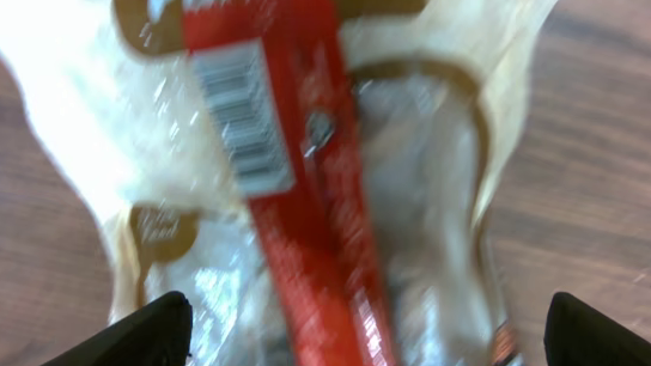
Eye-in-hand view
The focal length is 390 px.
Give the along-axis distance from the fingertip plane to the barcode seen at (231,67). Use m.

0.016 m

State whether the barcode seen at (231,67) appears left or right of the gripper.
(A) left
(B) right

A

Relative to my fingertips, how far to the side is the cream-and-gold plastic bag seen at (443,18)?
(A) right: 0.024 m
(B) left: 0.024 m

A

Along the gripper's pointing direction, would the cream-and-gold plastic bag seen at (443,18) lie beyond a 0.03 m advance?
(A) No
(B) Yes

B

